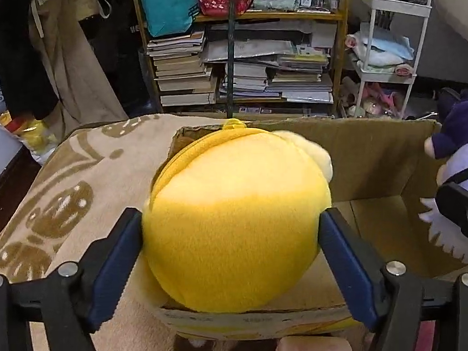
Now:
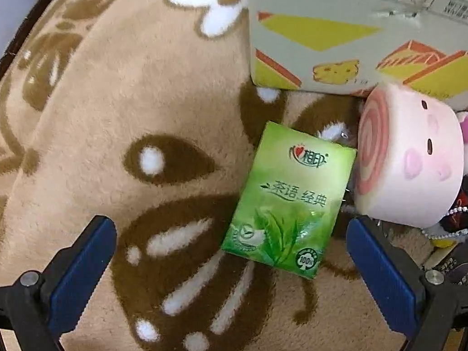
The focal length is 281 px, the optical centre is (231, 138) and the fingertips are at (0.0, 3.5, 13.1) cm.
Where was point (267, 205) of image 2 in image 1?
out of view
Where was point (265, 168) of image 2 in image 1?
out of view
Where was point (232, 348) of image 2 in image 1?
out of view
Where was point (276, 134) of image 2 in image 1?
out of view
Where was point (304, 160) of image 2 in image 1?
out of view
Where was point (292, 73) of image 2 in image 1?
[209, 336]
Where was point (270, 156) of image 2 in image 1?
out of view
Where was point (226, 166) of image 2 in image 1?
out of view
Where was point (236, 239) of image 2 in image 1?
out of view
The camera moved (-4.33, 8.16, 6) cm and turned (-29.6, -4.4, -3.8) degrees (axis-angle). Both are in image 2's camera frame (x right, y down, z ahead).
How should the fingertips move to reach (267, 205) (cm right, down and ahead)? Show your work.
Same point in image 1: out of view, so can't triangulate
Estimated depth: about 13.6 cm
Right of the camera = (x - centre x) * depth / focal length = (267 - 231) * 13.6 / 281 = 1.7 cm
Down from the camera = (y - centre y) * depth / focal length = (205 - 138) * 13.6 / 281 = 3.2 cm
From the fingertips = (right, down, depth) - fingertips = (1.7, 3.2, 13.6) - (0.0, 3.5, 13.1) = (1.7, -0.3, 0.5) cm
If I closed now, would that point be between the fingertips? maybe
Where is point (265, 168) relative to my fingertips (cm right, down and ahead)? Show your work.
Same point in image 1: out of view, so can't triangulate
Estimated depth: about 14.1 cm
Right of the camera = (x - centre x) * depth / focal length = (265 - 231) * 14.1 / 281 = 1.7 cm
Down from the camera = (y - centre y) * depth / focal length = (168 - 138) * 14.1 / 281 = 1.5 cm
From the fingertips = (right, down, depth) - fingertips = (1.7, 1.5, 14.1) - (0.0, 3.5, 13.1) = (1.7, -2.0, 1.0) cm
If I closed now, would that point be between the fingertips? no
